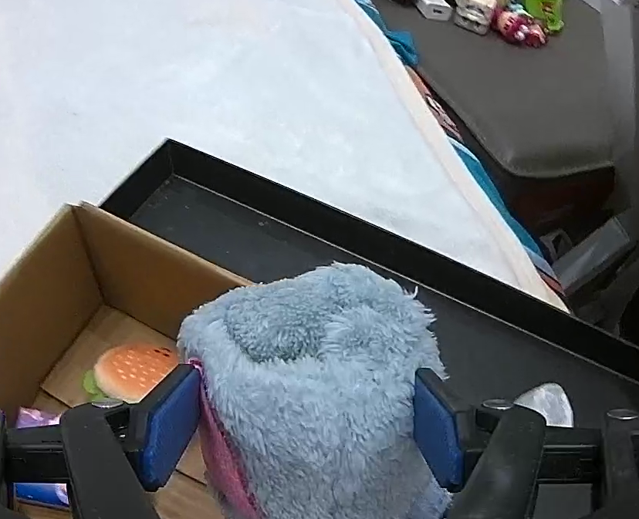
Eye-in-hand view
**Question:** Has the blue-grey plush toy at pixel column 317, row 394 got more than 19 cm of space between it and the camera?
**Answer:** nope

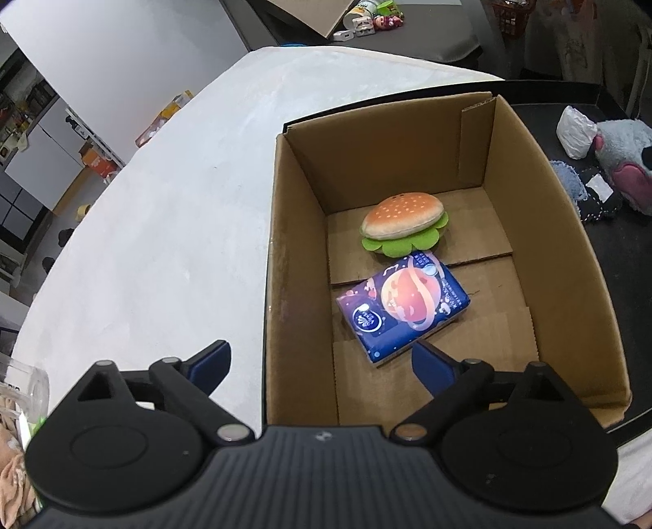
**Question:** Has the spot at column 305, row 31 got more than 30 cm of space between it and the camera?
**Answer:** yep

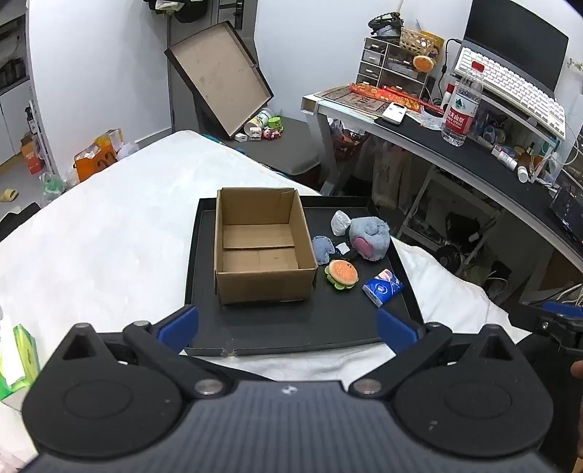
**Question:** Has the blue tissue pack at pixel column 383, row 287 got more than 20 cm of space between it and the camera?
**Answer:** yep

